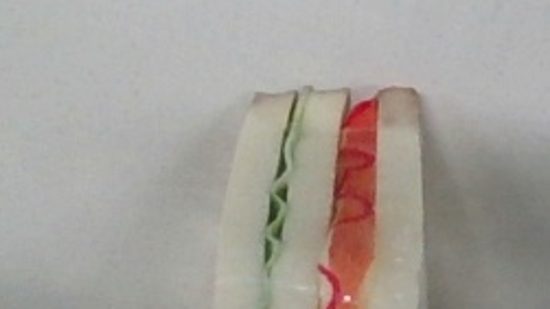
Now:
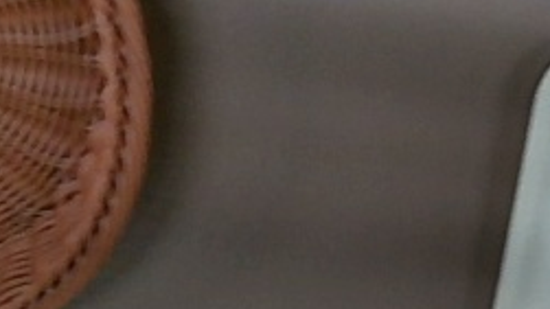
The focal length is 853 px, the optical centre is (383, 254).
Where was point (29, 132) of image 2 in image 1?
out of view
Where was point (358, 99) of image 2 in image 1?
out of view
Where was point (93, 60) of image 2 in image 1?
out of view
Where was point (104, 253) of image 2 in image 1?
out of view
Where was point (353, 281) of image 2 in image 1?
out of view
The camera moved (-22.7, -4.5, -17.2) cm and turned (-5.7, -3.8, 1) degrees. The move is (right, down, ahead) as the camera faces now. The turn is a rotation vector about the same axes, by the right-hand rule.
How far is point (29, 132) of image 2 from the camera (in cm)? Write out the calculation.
Match in image 1: out of view, so can't triangulate
Estimated depth ≈ 40.5 cm
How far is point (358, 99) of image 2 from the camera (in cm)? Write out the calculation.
Match in image 1: out of view, so can't triangulate
Estimated depth ≈ 40.1 cm
